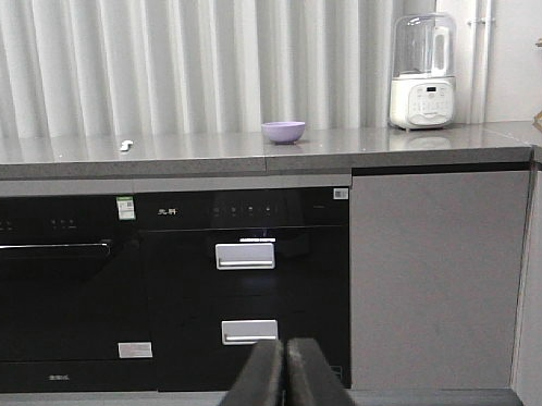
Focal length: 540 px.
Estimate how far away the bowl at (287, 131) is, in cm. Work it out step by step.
Physical size: about 11.5 cm
Edges: (264, 133), (303, 131)
Size in the image = sqrt((303 - 264)^2 + (133 - 131)^2) = 39 px
Depth = focal length * physical size / size in the image = 540 * 11.5 / 39 = 159.2 cm
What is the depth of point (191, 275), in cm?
152.8
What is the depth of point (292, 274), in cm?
151.4
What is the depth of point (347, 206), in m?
1.44
